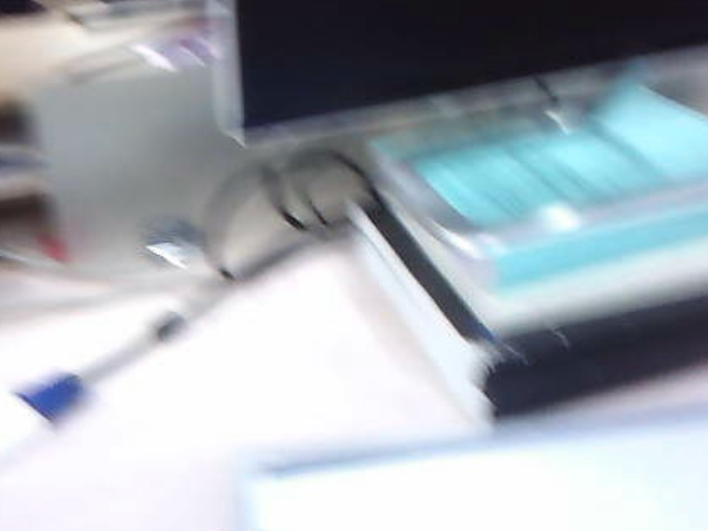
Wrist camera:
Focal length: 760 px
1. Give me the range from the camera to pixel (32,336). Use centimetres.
About 54.3 centimetres
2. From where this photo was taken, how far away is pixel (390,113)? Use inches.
About 17.6 inches
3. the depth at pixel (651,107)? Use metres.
About 0.645 metres
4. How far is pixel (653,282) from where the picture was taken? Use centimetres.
About 50.6 centimetres
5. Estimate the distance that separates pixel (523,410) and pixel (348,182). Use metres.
About 0.252 metres
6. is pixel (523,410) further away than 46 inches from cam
No
